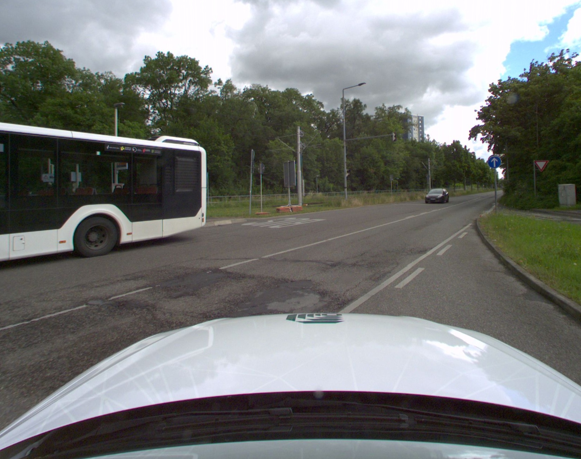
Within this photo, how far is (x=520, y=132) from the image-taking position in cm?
2501

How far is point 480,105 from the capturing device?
1296 inches

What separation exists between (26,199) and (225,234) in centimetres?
599

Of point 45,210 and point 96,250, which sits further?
point 96,250

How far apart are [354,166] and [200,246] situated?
196ft

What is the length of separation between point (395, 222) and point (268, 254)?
28.7 ft

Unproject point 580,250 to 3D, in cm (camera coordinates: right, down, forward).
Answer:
(535, 38, 607)

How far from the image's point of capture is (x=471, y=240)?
9640 millimetres

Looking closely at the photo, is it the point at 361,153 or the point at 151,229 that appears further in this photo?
the point at 361,153

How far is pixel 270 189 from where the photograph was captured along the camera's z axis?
52410 millimetres

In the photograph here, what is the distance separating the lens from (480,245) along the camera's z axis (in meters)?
8.69

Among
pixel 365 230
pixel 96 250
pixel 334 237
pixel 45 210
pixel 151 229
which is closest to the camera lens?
pixel 45 210

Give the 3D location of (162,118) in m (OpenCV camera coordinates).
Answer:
(-23.55, -20.36, 62.42)

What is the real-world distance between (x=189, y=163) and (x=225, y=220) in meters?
5.54

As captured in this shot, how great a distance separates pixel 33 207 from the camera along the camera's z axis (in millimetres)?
7330

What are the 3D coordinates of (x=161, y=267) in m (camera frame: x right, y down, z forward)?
(-2.59, 0.73, 7.24)

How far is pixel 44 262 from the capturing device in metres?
7.98

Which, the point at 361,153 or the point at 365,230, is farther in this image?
the point at 361,153

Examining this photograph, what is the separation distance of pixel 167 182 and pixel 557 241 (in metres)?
9.81

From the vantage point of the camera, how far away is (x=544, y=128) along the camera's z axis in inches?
1008

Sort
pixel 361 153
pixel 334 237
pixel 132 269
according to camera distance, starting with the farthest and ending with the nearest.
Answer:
pixel 361 153 > pixel 334 237 > pixel 132 269

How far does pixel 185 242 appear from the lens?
10.8 meters

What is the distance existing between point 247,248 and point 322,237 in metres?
2.71
